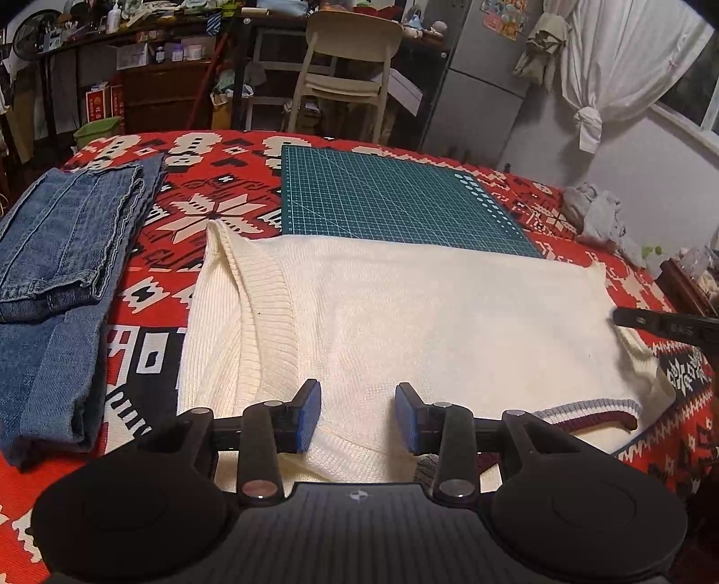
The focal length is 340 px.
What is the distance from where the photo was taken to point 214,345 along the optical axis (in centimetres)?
17.6

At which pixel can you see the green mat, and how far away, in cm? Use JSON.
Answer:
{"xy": [396, 198], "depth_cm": 36.2}

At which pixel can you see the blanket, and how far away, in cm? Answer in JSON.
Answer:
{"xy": [216, 189], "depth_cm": 30.2}

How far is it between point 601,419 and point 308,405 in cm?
20.7

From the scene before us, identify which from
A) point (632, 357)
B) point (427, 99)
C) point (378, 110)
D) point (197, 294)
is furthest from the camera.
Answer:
point (427, 99)

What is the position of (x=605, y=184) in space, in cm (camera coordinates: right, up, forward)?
(111.3, 58.2, 112.8)

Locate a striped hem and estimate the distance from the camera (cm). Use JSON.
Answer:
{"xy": [589, 409], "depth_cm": 18.6}

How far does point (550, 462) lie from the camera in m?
0.061

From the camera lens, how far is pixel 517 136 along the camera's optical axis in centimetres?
160.1

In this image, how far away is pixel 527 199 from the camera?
496 millimetres

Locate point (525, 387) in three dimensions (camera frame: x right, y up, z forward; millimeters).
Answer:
(111, -50, 199)

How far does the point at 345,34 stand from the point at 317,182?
3.224ft

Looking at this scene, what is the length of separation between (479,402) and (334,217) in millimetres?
208

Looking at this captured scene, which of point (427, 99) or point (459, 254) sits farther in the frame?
point (427, 99)

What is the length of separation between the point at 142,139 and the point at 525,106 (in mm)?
1920

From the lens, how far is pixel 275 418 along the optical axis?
0.100 metres

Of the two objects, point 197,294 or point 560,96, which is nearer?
point 197,294

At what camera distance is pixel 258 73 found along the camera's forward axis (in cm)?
133.8

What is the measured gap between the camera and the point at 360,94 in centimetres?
109.6

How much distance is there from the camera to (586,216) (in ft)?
1.417
